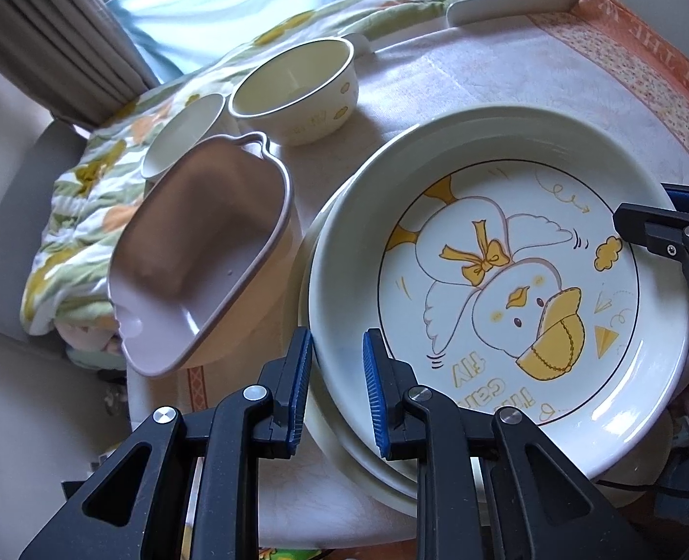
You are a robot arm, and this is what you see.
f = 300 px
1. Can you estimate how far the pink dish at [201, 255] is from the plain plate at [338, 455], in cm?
roughly 19.0 centimeters
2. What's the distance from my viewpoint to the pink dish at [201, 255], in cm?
roughly 22.8 centimeters
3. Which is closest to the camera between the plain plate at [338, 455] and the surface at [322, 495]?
the plain plate at [338, 455]
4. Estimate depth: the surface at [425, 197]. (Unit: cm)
roughly 14.8 centimeters
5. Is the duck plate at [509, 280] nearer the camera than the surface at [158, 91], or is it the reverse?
the duck plate at [509, 280]
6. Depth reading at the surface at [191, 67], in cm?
roughly 105.8 centimeters
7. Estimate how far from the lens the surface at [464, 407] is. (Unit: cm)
roughly 11.1 centimeters
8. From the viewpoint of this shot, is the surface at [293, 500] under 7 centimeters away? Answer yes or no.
no
